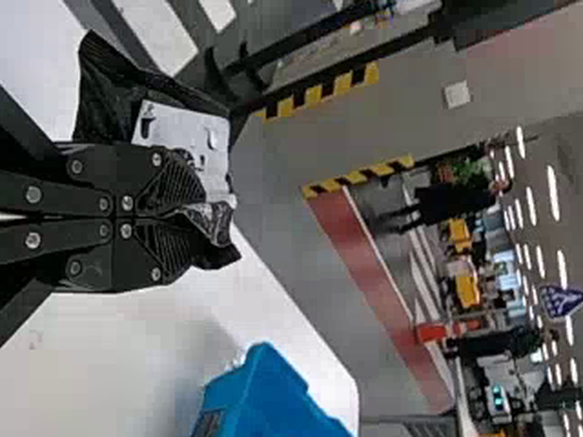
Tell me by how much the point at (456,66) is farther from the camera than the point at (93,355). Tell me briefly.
Roughly 1.72m farther from the camera.
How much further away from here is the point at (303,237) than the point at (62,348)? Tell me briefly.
Roughly 2.33m.
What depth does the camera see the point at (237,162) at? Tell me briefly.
Around 2.14m.
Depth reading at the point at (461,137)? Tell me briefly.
2.31m.
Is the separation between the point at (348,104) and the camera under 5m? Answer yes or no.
yes
